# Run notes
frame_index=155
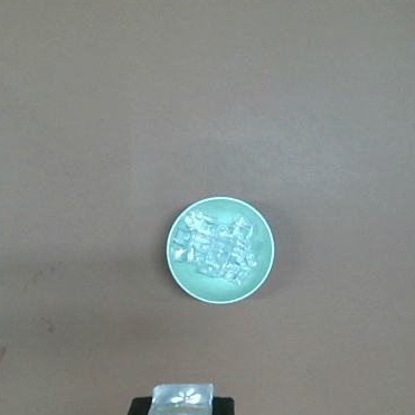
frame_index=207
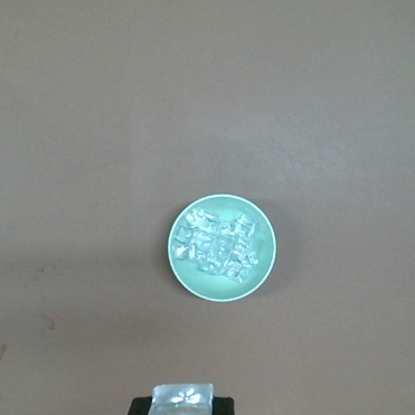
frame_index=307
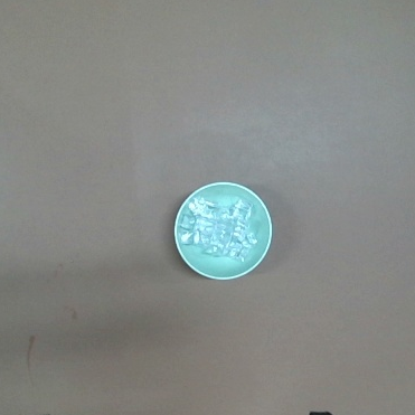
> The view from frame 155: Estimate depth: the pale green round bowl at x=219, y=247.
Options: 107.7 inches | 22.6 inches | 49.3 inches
22.6 inches
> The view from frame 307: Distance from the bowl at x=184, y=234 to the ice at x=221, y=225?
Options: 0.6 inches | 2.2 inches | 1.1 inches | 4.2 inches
2.2 inches
